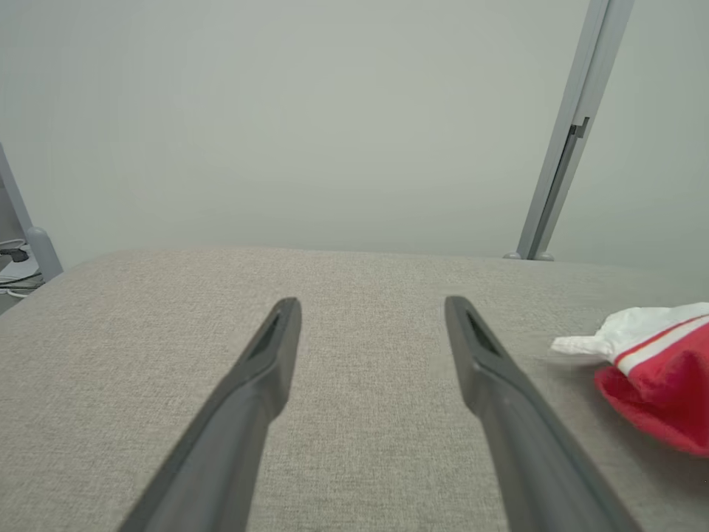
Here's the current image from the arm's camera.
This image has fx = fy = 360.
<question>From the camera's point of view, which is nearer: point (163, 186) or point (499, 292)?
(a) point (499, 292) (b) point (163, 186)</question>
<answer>a</answer>
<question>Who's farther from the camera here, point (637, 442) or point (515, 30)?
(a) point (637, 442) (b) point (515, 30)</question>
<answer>b</answer>
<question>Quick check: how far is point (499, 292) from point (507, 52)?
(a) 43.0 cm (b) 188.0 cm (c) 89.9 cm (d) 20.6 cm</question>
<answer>a</answer>
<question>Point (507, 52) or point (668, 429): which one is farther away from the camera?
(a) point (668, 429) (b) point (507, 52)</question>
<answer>b</answer>
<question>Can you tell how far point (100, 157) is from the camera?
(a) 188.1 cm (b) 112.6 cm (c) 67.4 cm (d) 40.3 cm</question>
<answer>c</answer>
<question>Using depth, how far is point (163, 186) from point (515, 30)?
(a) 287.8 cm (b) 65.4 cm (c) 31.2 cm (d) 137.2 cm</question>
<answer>b</answer>
